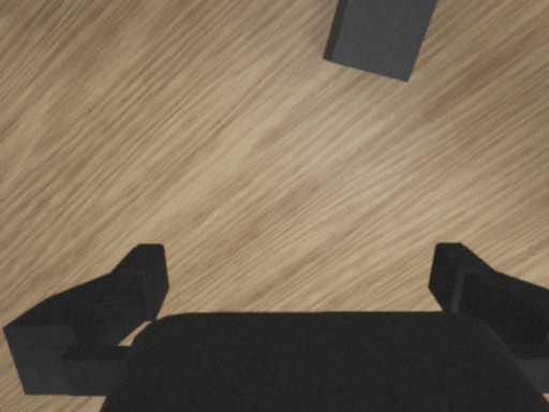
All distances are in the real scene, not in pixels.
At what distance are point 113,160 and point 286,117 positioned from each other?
176 millimetres

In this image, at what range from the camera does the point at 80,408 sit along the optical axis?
516mm

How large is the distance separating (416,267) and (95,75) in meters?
0.377

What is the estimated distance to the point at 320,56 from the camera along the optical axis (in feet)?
1.113

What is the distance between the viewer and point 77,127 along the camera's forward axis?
0.366 metres

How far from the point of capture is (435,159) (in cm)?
37.5

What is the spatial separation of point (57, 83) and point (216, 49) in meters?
0.149

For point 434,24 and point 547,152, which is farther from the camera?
point 547,152

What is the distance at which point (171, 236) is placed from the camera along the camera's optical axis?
16.20 inches

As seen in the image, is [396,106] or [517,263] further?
[517,263]

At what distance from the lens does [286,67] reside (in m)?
0.343

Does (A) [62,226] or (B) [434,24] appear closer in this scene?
(B) [434,24]

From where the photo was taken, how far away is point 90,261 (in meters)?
0.425

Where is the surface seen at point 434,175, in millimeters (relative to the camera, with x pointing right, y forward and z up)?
(160, 382, 30)

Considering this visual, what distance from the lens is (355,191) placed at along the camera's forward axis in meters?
0.389

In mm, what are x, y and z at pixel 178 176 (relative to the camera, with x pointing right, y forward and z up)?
(-96, 385, 30)

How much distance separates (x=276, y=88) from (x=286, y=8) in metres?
0.066
